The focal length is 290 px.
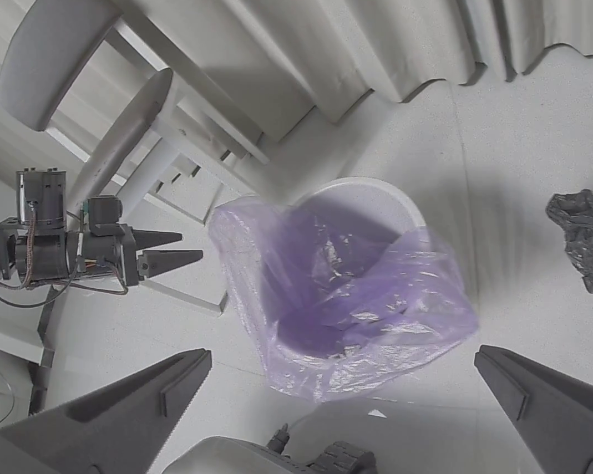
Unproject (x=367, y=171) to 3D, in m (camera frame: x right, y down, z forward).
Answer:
(0.169, -0.157, 0.663)

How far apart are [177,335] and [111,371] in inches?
21.31

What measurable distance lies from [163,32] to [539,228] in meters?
0.934

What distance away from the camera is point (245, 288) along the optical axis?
0.336 m

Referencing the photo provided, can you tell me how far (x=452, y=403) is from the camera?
14.39 inches

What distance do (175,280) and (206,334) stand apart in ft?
0.995

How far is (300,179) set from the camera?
0.803 meters

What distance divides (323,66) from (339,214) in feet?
1.620

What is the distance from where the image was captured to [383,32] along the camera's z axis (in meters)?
0.521

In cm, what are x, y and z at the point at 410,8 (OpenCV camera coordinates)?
(23.1, -48.9, 46.9)

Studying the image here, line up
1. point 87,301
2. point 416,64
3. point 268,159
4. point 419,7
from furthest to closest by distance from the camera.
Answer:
1. point 87,301
2. point 268,159
3. point 416,64
4. point 419,7

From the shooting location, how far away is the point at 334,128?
80.7 centimetres

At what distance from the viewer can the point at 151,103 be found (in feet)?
1.300

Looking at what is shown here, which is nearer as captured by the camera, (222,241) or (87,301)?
(222,241)

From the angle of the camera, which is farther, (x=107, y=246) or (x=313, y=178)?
(x=313, y=178)

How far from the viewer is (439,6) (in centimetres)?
41.1

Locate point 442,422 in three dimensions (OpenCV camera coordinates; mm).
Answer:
(212, 290, 362)

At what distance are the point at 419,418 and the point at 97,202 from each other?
534 millimetres

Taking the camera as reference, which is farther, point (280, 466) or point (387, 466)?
point (387, 466)

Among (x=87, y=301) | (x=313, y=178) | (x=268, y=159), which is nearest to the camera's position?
(x=313, y=178)

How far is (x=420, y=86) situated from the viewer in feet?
2.165

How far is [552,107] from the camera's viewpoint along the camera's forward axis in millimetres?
409

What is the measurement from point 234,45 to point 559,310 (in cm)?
92.6
